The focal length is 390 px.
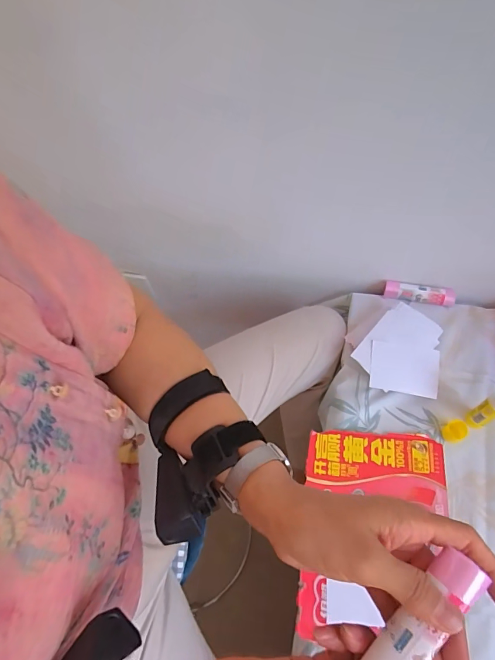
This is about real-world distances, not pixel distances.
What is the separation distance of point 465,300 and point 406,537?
22.14 inches

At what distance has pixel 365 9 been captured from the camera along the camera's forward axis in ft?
0.883

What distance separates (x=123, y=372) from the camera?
340 millimetres

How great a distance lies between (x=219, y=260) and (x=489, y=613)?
0.675 m

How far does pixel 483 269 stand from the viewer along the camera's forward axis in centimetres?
59.6

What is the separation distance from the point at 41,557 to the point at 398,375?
50.8cm

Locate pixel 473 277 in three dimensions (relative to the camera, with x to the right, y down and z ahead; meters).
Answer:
(0.373, -0.083, 0.618)

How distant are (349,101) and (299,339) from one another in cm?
34.2

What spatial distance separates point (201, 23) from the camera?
1.139 ft

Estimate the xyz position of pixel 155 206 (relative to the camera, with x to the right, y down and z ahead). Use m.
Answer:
(-0.138, -0.189, 0.648)

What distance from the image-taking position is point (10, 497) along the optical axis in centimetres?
20.4

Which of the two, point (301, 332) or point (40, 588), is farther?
point (301, 332)

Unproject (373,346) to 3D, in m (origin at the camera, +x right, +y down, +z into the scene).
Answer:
(0.205, 0.029, 0.609)

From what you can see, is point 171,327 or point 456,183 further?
point 456,183

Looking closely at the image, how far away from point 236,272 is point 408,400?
0.389 metres

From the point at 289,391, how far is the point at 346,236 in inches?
10.33

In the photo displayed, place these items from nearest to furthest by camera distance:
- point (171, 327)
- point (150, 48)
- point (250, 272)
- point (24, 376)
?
point (24, 376), point (171, 327), point (150, 48), point (250, 272)

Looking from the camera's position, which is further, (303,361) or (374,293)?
(374,293)

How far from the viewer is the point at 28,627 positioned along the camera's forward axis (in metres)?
0.220

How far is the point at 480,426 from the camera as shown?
0.549 meters

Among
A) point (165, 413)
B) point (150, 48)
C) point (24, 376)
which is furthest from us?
point (150, 48)

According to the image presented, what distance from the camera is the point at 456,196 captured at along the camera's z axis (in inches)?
19.45

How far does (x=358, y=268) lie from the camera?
0.670m
